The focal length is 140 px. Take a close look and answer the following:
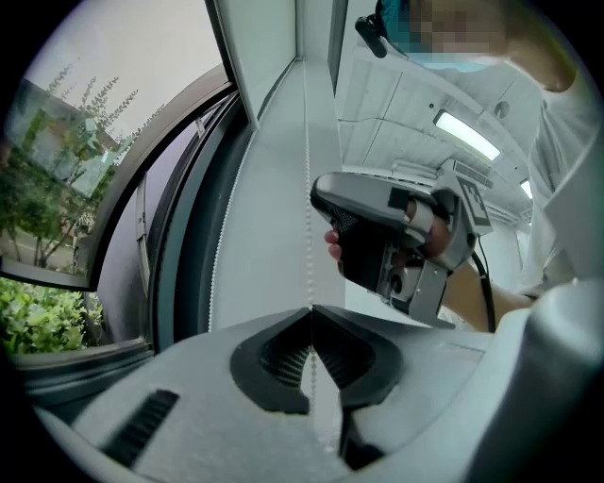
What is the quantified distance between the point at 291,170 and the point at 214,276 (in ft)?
0.838

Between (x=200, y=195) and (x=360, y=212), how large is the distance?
271mm

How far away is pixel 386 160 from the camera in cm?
166.6

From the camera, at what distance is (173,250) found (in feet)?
0.548

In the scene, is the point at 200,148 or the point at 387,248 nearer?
the point at 387,248

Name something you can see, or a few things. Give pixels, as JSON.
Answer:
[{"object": "bead chain", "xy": [308, 227]}]

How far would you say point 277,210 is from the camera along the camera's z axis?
25.6 centimetres

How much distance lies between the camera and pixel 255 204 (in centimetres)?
26.0

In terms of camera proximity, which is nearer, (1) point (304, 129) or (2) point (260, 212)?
(2) point (260, 212)

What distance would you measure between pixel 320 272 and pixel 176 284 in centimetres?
24.0

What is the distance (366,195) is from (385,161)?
219.3 centimetres

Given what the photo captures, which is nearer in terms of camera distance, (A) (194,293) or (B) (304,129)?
(A) (194,293)

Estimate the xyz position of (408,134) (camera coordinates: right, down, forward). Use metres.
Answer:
(1.208, -1.238, 1.208)

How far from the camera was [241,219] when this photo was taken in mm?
252

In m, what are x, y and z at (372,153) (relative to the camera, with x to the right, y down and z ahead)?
(0.891, -1.146, 1.597)

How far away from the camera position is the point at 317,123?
32.2cm

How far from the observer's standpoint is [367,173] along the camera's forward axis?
150.7 cm

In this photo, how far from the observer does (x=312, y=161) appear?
0.937ft
